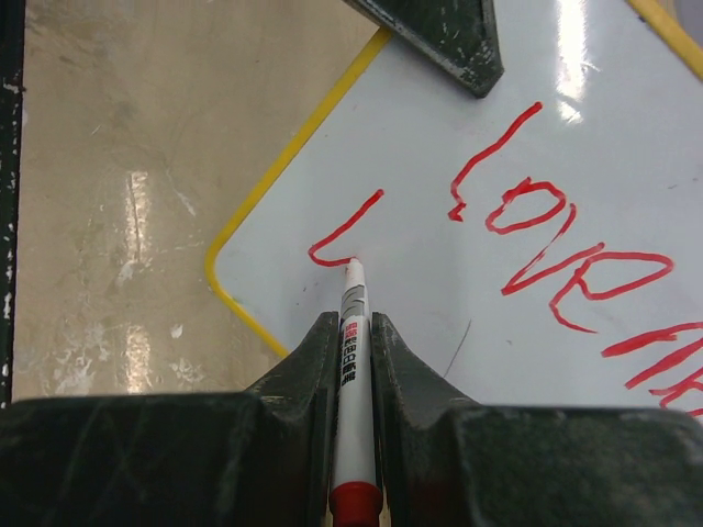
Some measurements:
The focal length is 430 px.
Report the depth value at the surface at (517, 101). I need it in inches.
~6.1 in.

What depth would a depth sensor at the camera report for the surface at (114, 435)? I need it in inches.
~1.3 in.

If I drew a straight line from the surface at (461, 298) to the surface at (417, 24), how long would it be? I need it in inches.
~4.1 in.

